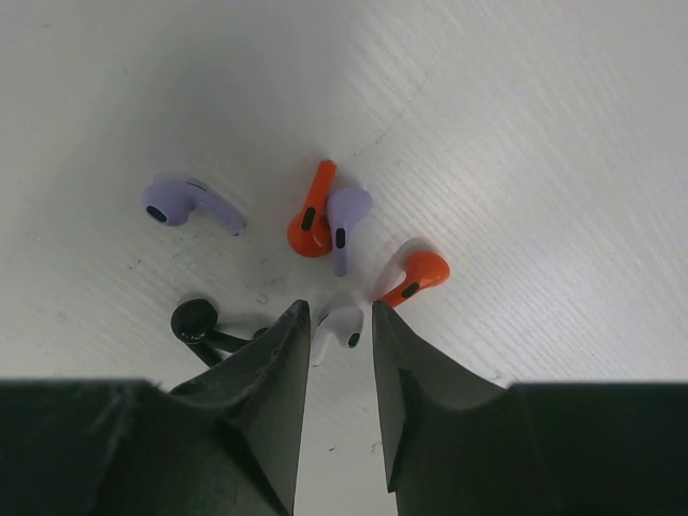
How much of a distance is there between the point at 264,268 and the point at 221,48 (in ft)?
0.239

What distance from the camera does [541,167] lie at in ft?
0.479

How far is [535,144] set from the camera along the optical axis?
14.2cm

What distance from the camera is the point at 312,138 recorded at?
0.447 feet

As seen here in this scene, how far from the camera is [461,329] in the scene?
172 mm

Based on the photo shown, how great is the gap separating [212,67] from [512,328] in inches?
5.82

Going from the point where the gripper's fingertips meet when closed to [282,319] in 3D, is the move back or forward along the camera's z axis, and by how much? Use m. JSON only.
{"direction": "back", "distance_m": 0.028}

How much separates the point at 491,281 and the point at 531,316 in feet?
0.085

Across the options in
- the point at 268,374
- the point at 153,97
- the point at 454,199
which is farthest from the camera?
the point at 454,199

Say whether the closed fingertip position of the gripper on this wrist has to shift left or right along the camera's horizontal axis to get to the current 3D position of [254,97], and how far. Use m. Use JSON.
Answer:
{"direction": "left", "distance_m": 0.027}

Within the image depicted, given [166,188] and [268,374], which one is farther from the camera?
[166,188]

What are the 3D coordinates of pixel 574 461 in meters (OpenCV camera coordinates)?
(0.017, 0.015, 0.031)

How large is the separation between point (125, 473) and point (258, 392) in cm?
4.1

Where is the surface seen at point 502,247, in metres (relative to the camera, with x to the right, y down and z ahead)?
(0.059, -0.005, 0.158)

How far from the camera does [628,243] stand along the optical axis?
16.1 cm

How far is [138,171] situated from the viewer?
0.448ft

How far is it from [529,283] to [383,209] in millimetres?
68

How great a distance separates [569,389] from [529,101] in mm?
127

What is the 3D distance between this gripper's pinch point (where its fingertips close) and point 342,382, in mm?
45

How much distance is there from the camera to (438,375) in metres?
0.082

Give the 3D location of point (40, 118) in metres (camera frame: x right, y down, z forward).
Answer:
(-0.094, -0.044, 0.128)

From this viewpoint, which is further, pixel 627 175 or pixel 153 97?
pixel 627 175

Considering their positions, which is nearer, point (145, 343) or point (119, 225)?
point (119, 225)

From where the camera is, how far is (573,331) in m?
0.177

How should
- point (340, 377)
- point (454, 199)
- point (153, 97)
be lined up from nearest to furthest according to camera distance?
point (153, 97) < point (454, 199) < point (340, 377)

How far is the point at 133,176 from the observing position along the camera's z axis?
137 millimetres

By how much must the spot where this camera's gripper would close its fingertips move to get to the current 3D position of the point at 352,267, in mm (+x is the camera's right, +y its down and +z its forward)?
(4, -15, 7)
